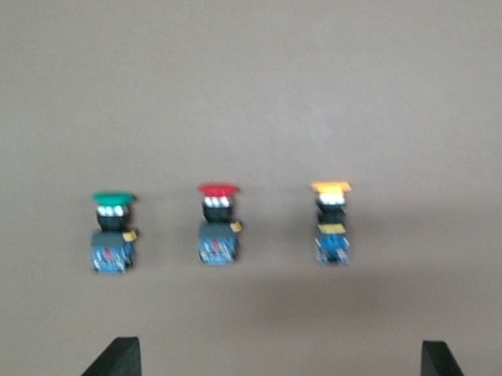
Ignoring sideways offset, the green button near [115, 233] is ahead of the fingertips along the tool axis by 0.31 metres.
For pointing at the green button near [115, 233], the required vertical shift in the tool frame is down.
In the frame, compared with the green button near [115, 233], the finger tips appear lower.
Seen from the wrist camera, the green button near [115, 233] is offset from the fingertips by 0.19 metres left.
